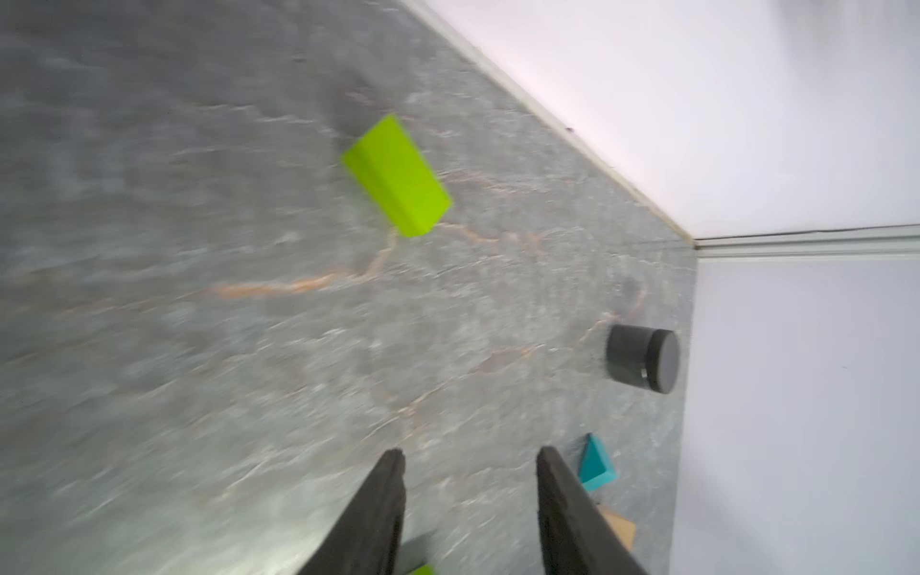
- Forward distance along the approach axis, fingertips to the teal triangle?
- 163 mm
- Sideways and up-down adjustment to point the claw at the teal triangle?
- right: 143 mm, down: 242 mm
